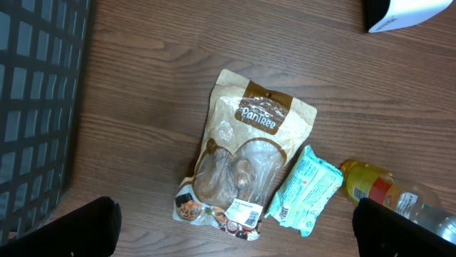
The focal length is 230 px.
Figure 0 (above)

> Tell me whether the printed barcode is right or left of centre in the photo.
Right
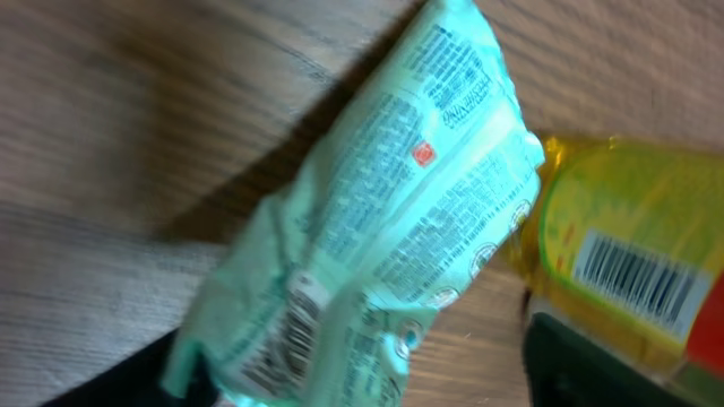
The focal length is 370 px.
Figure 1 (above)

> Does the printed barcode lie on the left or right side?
Right
